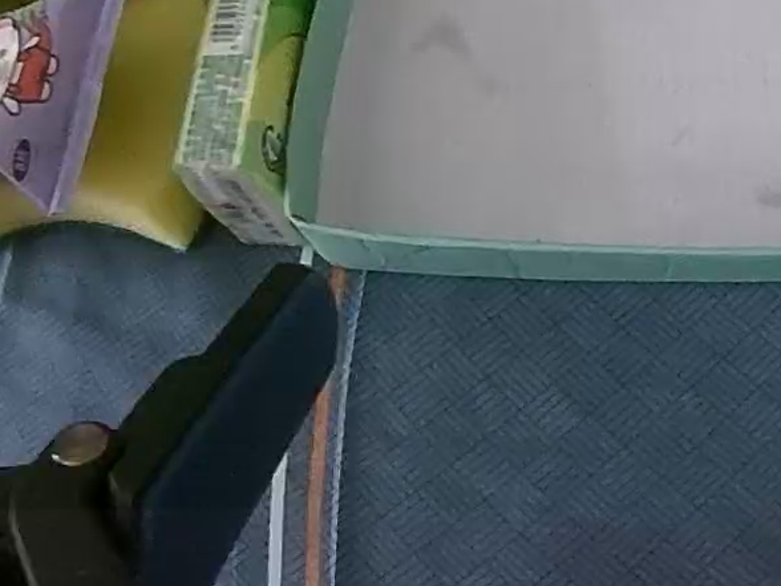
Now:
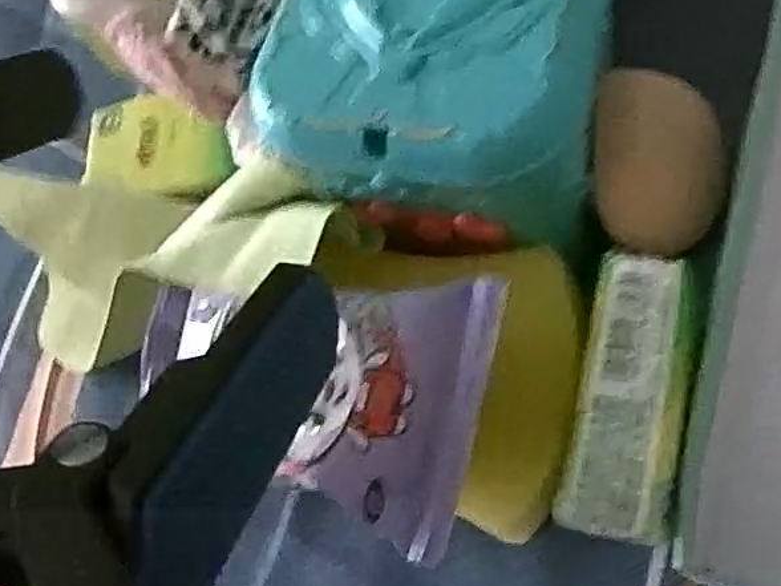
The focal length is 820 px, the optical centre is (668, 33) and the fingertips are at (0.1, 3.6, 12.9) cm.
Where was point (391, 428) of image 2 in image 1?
[37, 95]
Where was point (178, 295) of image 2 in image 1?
out of view
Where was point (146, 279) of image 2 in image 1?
out of view
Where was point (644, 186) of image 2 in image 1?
out of view
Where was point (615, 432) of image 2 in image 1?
[218, 83]
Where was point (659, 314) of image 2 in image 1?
out of view
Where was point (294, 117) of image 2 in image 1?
out of view
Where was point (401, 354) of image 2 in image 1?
[49, 35]
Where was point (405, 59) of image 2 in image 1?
out of view
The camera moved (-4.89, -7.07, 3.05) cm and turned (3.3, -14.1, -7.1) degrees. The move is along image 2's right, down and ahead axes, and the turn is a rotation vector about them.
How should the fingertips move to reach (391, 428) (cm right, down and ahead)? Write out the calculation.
In image 1: (37, 95)
Lens distortion: too large to triangulate
Estimated depth: about 14.3 cm
Right of the camera: about -5.5 cm
Down from the camera: about 7.9 cm
Offset = (right, down, depth) - fingertips = (-5.5, 7.9, 14.3) - (0.1, 3.6, 12.9) = (-5.6, 4.3, 1.4) cm
Between the fingers? no
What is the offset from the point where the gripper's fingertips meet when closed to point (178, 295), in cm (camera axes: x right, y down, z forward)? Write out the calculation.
In image 1: out of view, so can't triangulate
Estimated depth: about 17.6 cm
Right of the camera: about -12.6 cm
Down from the camera: about 6.8 cm
Offset = (right, down, depth) - fingertips = (-12.6, 6.8, 17.6) - (0.1, 3.6, 12.9) = (-12.7, 3.2, 4.7) cm
Between the fingers? no
